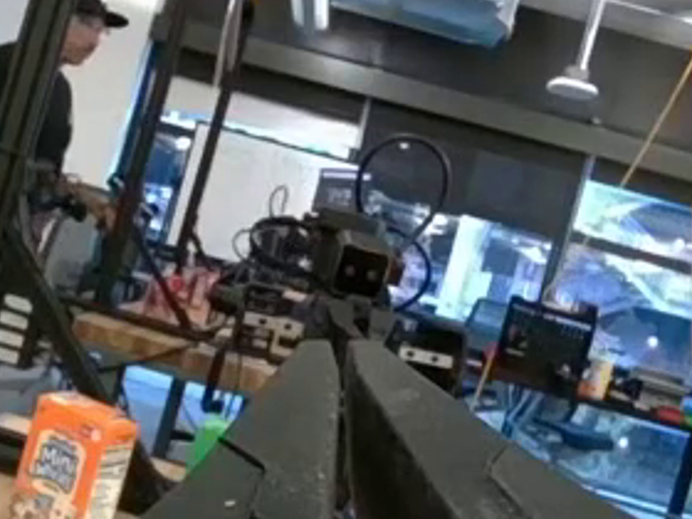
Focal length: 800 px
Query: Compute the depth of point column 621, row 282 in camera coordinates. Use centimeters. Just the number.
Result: 471
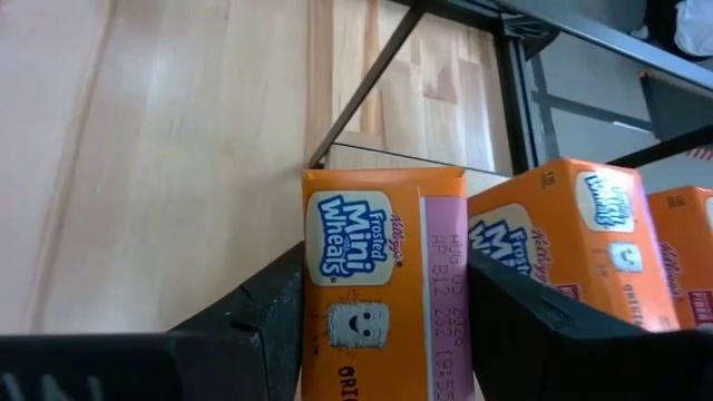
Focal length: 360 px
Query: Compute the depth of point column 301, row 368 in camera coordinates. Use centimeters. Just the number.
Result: 9
